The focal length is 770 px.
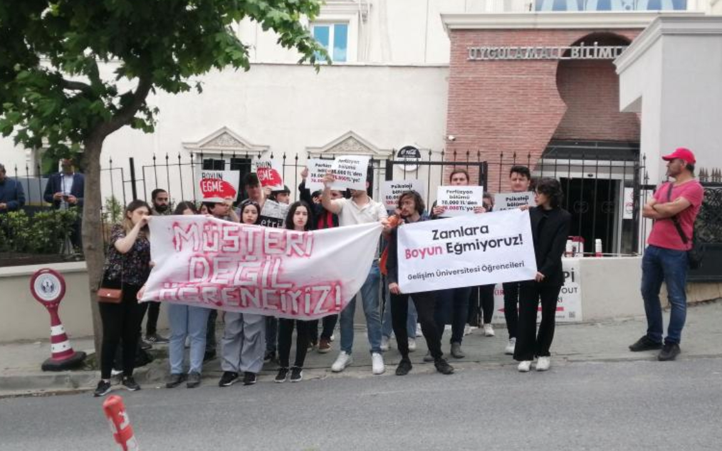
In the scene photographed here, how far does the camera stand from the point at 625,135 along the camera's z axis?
18703 mm

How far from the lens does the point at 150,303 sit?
30.0 ft

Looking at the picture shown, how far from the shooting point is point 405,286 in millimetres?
7387

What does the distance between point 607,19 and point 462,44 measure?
11.1ft

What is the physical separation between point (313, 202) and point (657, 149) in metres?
4.95

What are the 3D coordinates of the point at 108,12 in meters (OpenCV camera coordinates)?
(-2.53, -2.14, 7.74)

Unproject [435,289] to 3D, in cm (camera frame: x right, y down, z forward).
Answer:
(72, 62, 743)

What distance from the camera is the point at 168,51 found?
7.91 meters

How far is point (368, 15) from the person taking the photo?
21.7 meters

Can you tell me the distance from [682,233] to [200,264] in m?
4.69

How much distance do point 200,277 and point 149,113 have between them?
7.36 feet

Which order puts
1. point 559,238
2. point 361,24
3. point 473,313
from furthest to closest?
point 361,24 > point 473,313 > point 559,238

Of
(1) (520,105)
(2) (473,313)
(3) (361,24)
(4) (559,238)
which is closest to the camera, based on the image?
(4) (559,238)

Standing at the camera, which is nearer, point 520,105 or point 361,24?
point 520,105

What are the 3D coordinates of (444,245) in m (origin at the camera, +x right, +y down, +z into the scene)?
(0.82, 0.19, 7.61)

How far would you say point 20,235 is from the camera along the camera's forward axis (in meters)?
10.3

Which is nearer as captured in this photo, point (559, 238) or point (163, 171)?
point (559, 238)

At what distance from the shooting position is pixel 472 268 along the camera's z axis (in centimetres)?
758

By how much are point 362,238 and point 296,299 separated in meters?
0.88

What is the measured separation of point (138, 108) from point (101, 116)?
77 centimetres

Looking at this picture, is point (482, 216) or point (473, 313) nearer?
point (482, 216)

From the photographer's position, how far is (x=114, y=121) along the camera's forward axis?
8.34 metres

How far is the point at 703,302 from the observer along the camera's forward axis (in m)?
9.87
